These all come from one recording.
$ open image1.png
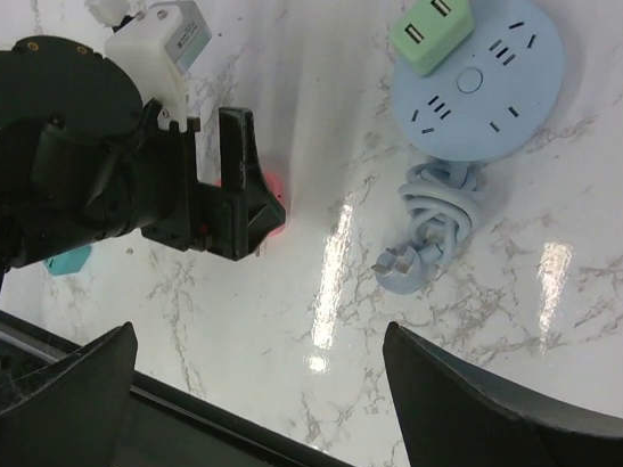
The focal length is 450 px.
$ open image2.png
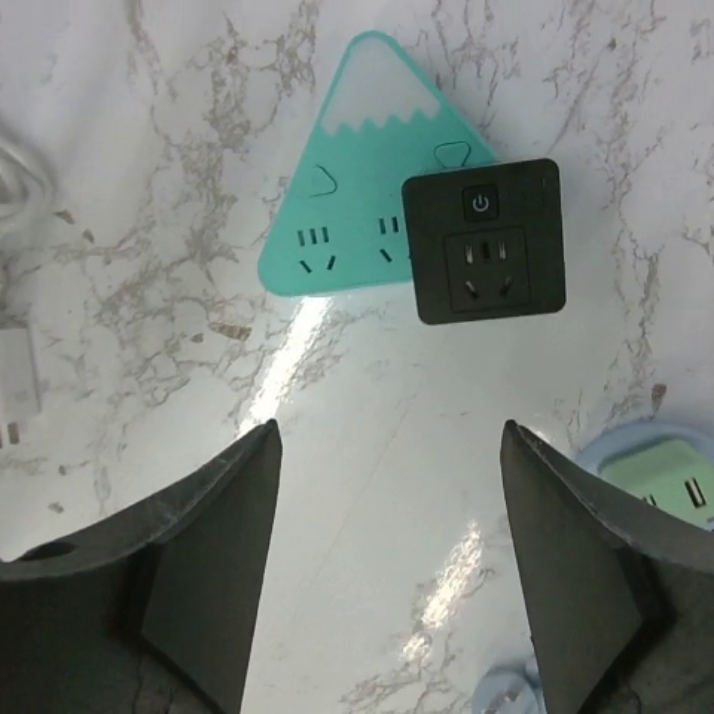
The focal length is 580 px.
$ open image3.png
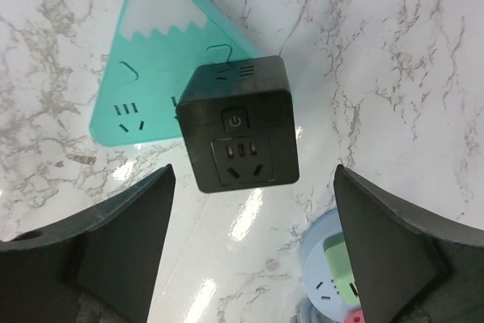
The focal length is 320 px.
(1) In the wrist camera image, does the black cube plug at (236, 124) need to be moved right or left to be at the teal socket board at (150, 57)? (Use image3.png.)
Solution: left
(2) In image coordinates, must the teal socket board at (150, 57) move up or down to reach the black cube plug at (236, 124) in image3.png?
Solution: down
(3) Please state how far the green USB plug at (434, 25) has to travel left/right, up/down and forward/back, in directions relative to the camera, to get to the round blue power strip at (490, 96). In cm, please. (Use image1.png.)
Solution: right 4.6 / down 2.7 / forward 3.0
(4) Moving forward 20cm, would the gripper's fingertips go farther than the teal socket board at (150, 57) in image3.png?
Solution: yes
